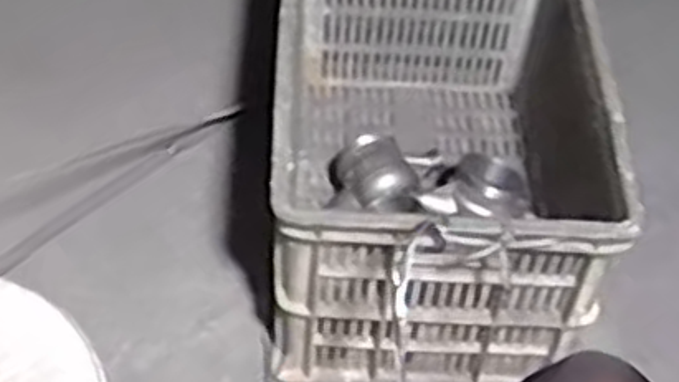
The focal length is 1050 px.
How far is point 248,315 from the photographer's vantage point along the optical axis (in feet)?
3.723

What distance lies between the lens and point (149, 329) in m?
1.131

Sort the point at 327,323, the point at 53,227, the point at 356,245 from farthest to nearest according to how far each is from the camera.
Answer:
the point at 53,227, the point at 327,323, the point at 356,245

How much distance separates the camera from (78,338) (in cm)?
106.6

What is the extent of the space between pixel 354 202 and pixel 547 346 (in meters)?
0.271

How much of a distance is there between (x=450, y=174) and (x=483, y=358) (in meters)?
0.241

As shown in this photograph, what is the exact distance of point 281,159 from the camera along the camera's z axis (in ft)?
2.996

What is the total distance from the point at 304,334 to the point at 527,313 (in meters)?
0.217

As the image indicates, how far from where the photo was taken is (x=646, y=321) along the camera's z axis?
1121mm

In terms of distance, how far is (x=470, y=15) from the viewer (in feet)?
4.324

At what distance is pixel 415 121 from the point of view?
134.6 centimetres

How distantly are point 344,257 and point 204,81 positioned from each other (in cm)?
53.5

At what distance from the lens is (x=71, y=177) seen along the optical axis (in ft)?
4.081

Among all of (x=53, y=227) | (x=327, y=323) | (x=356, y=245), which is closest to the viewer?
(x=356, y=245)

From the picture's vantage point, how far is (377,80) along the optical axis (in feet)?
4.572

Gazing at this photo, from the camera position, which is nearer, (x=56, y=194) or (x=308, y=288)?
(x=308, y=288)

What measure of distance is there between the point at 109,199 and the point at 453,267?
19.08 inches

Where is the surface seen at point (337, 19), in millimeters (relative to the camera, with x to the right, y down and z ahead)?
(-2, -217, 1320)

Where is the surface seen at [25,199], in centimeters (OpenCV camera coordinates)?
(-36.6, 0.9, 121.4)

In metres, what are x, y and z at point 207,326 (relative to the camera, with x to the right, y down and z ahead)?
(-0.143, 0.147, 1.130)

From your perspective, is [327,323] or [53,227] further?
[53,227]

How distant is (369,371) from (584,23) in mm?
423
